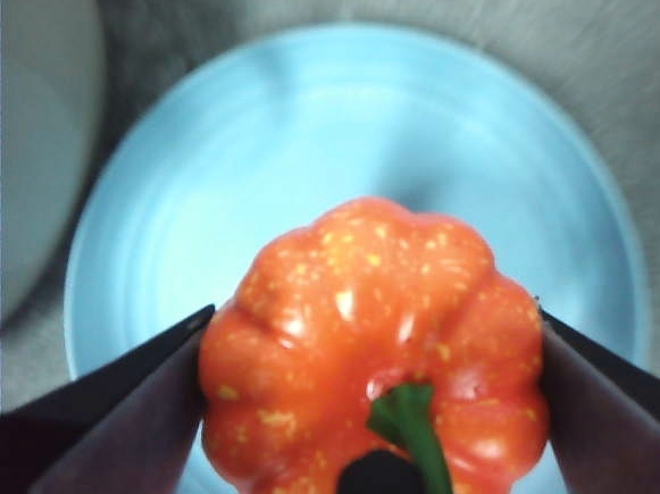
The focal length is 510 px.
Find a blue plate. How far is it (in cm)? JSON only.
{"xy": [307, 119], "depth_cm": 20.5}
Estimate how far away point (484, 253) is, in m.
0.109
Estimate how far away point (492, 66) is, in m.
0.179
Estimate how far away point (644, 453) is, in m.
0.083
